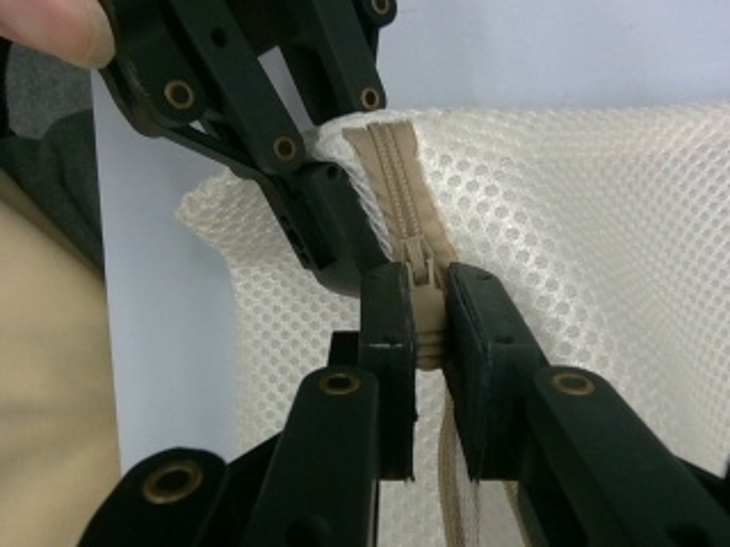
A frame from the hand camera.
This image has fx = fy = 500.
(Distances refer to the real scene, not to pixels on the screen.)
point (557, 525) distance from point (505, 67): 6.7 inches
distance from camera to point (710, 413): 5.9 inches
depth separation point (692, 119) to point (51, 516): 1.3 inches
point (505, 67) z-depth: 7.4 inches
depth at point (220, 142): 4.3 inches
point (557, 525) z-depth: 2.4 inches
